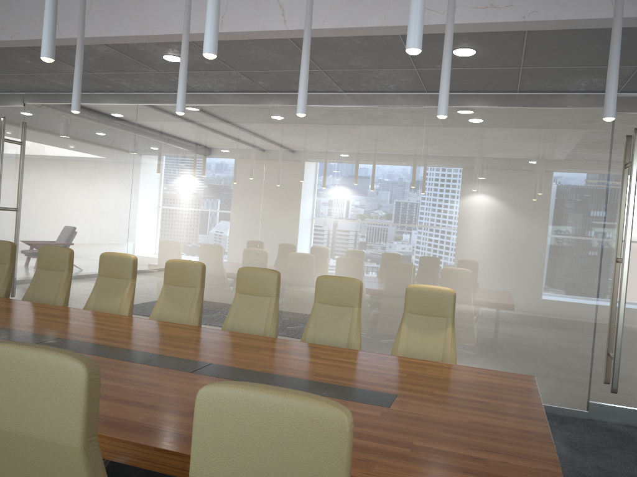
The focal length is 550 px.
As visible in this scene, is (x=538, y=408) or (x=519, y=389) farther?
(x=519, y=389)

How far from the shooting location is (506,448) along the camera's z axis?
8.25 ft

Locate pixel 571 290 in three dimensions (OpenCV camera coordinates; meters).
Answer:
(2.75, 0.57, 5.99)

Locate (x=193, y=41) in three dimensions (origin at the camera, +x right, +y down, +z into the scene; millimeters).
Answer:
(-1188, -1875, 5253)

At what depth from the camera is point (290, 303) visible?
699cm

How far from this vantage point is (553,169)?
19.8ft

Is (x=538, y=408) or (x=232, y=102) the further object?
(x=232, y=102)

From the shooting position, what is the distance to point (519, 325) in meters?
6.15

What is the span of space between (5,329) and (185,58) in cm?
245

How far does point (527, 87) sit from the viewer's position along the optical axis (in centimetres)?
591

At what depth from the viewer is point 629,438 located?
5418 millimetres

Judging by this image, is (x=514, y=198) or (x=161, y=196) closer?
(x=514, y=198)

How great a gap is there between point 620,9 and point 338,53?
256 centimetres

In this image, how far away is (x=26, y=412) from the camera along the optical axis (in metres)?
1.65

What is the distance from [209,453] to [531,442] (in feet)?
5.86

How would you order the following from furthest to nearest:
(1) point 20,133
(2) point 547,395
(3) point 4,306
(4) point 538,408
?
(1) point 20,133, (2) point 547,395, (3) point 4,306, (4) point 538,408

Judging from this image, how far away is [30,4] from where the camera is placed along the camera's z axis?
5.55m

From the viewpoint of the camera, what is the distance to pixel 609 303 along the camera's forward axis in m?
5.91

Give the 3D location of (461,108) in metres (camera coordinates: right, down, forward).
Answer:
(1.65, -1.50, 6.35)

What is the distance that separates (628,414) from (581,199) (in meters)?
2.33

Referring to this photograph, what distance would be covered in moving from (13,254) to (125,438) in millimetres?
4710

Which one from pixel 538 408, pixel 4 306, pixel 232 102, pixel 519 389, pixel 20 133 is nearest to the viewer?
pixel 538 408

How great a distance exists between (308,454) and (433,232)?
5.29 m
